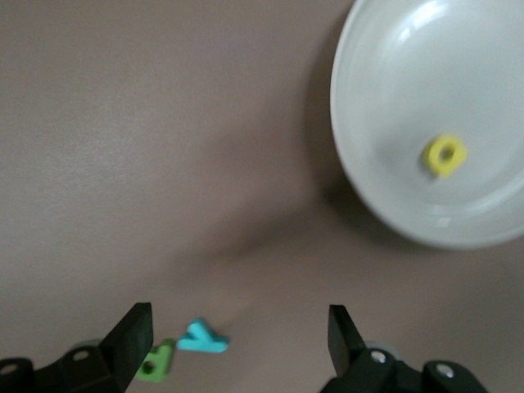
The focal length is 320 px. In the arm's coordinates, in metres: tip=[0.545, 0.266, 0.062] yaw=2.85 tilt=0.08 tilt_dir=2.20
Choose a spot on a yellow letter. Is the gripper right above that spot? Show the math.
Yellow letter: pixel (445, 155)
Going straight down, the gripper lands at: (242, 264)
Offset right in the image ≈ 0.144 m
Offset up in the image ≈ 0.077 m
Image right, in the arm's axes = (cos(yaw), sin(yaw)) = (cos(2.85), sin(2.85)) = (-0.958, 0.287)
Image up, in the arm's axes = (-sin(yaw), cos(yaw)) = (-0.287, -0.958)
Move = offset right * image right + offset up * image up = 0.144 * (-0.958, 0.287) + 0.077 * (-0.287, -0.958) = (-0.160, -0.032) m
Goal = tip + move = (0.545, 0.266) + (-0.160, -0.032) = (0.385, 0.234) m
Distance to move = sqrt((-0.160)^2 + (-0.032)^2) = 0.163 m
Lined up (within 0.02 m)? 0.163 >= 0.02, so no
